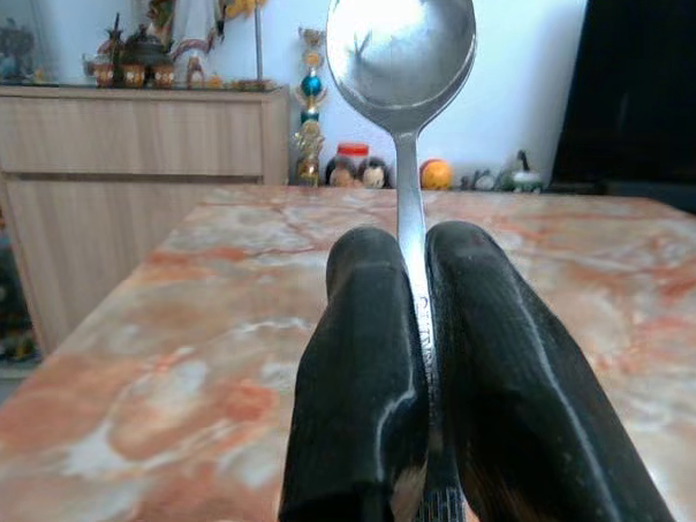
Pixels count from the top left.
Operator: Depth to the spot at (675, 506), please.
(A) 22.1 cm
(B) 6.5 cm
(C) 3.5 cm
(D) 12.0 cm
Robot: A
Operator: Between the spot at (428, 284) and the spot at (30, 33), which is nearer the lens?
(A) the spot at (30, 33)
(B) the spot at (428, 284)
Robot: B
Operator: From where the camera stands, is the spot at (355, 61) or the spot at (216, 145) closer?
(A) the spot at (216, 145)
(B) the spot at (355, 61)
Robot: B
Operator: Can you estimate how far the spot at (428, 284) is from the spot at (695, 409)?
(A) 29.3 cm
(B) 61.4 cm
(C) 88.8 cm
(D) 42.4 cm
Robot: A
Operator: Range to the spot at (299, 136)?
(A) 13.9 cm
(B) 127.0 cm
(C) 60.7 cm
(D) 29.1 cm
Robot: B
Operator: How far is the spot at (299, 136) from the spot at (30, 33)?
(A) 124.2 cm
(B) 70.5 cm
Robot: B
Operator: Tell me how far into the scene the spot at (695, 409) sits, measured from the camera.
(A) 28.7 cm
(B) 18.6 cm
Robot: A
